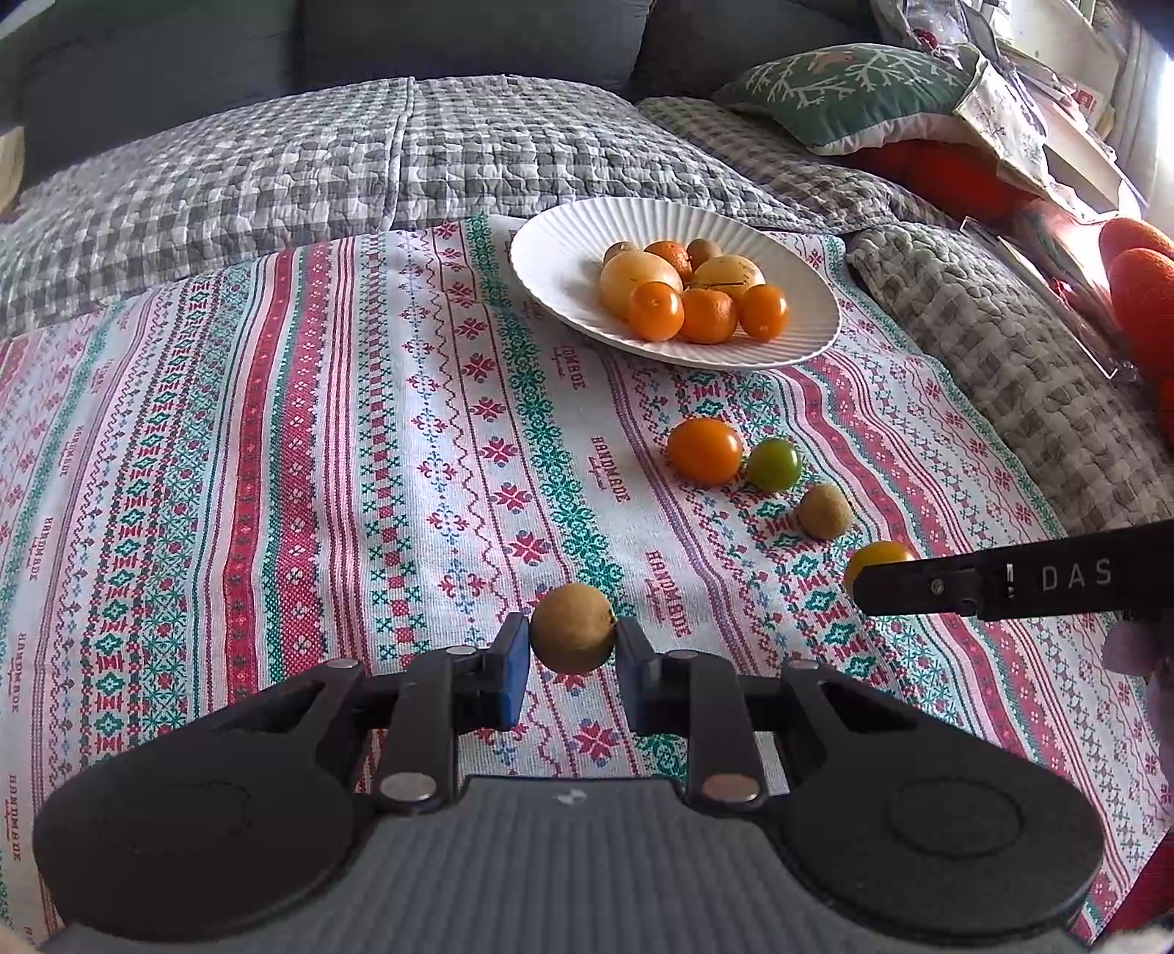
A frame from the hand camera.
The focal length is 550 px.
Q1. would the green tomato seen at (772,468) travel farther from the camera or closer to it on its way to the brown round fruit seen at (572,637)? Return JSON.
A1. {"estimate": "closer"}

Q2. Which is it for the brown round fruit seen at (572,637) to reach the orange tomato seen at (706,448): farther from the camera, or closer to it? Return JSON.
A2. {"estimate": "farther"}

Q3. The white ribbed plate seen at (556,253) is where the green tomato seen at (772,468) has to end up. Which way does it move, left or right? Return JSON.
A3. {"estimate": "left"}

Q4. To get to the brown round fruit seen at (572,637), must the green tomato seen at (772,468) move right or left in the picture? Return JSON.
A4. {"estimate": "left"}

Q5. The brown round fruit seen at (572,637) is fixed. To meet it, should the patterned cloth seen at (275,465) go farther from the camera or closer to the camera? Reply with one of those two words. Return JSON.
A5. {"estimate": "closer"}

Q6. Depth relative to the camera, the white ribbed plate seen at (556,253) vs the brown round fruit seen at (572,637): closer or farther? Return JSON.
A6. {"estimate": "farther"}

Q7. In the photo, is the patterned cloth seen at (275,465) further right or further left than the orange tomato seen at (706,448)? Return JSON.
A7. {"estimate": "left"}

